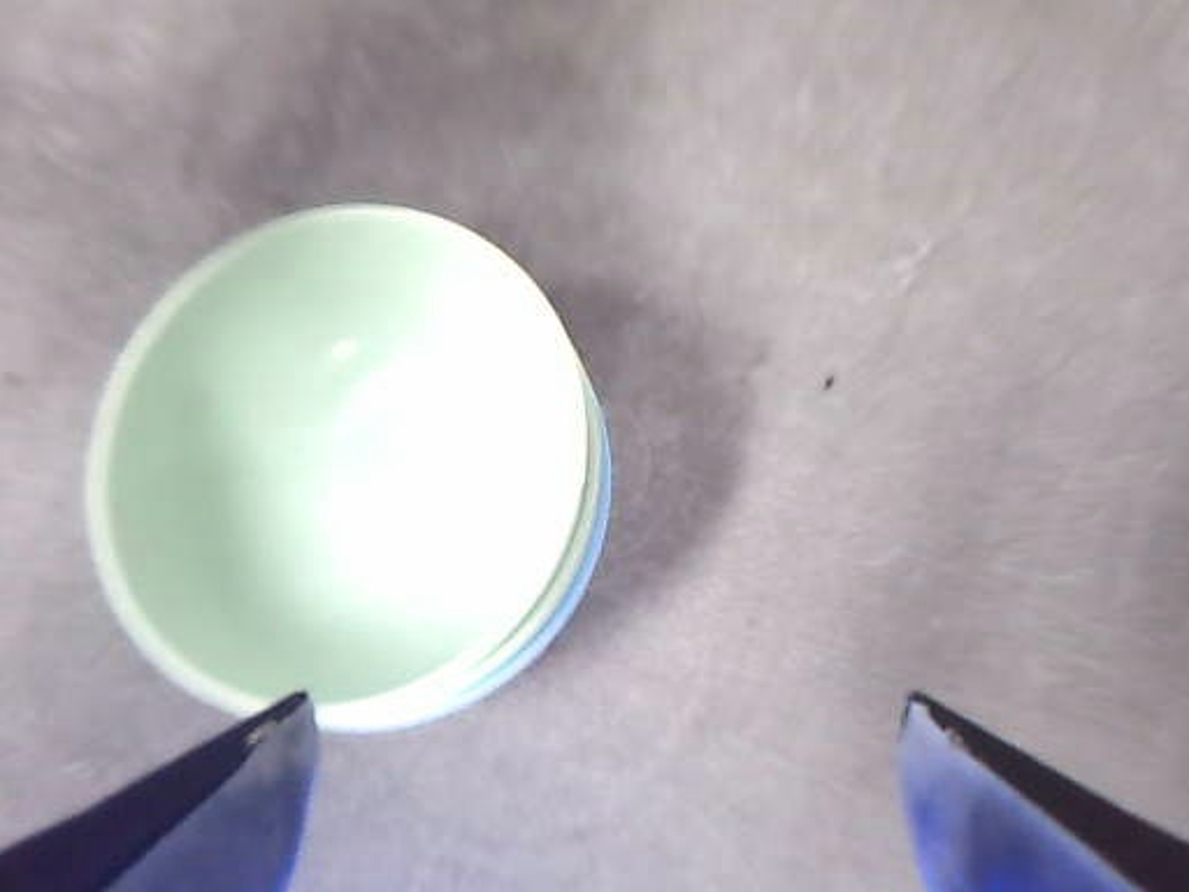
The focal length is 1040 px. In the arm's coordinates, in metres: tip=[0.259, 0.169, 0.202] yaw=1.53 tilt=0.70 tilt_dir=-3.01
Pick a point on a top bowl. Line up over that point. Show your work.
Top bowl: at (335, 463)
Where the gripper would land: (695, 802)
Error right in the image: about -0.118 m
Error up in the image: about 0.108 m
Image right, in the arm's axes = (cos(yaw), sin(yaw)) = (cos(1.53), sin(1.53)) = (0.041, 0.999)
Image up, in the arm's axes = (-sin(yaw), cos(yaw)) = (-0.999, 0.041)
Move = error right * image right + error up * image up = -0.118 * (0.041, 0.999) + 0.108 * (-0.999, 0.041) = (-0.113, -0.113) m
Target = tip + move = (0.259, 0.169) + (-0.113, -0.113) = (0.146, 0.056) m
Length of the move = sqrt((-0.113)^2 + (-0.113)^2) = 0.160 m
Already lined up (within 0.02 m)? 0.160 >= 0.02, so no
